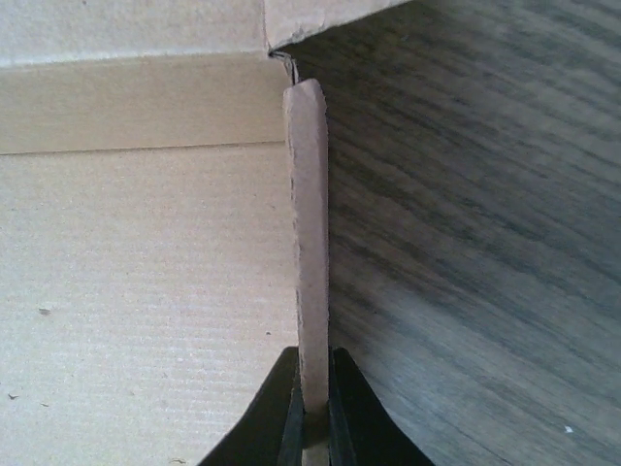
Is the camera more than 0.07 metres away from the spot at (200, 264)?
yes
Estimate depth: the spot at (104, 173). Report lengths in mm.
The depth is 133 millimetres.
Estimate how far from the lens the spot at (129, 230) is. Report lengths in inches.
Depth: 5.4 inches.
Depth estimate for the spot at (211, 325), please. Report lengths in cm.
The spot at (211, 325) sits about 13.8 centimetres away.
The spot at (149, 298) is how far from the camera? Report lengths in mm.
140 millimetres, roughly.
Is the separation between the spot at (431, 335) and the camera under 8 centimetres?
no
